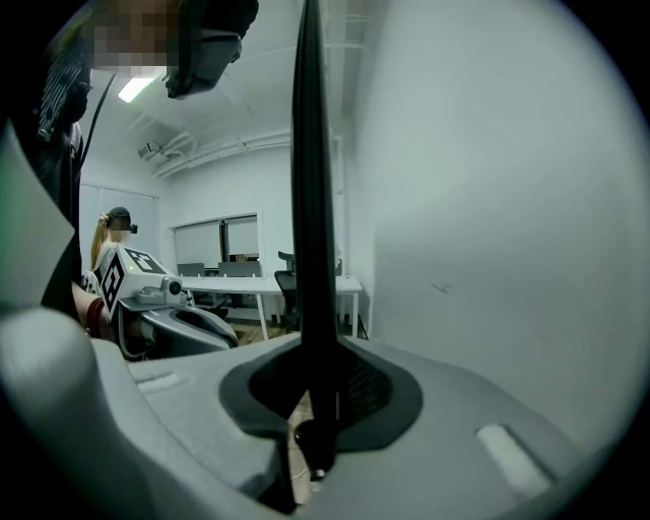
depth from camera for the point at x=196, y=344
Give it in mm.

It's roughly 96 millimetres from the lens.

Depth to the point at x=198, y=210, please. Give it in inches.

Roughly 89.3 inches from the viewpoint.

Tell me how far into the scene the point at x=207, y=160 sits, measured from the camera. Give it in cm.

Roughly 200.8 centimetres.

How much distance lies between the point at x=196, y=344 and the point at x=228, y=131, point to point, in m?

They're about 3.274 metres apart.

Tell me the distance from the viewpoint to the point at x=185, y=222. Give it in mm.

Estimated at 2260 millimetres.

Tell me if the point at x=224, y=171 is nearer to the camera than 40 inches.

No

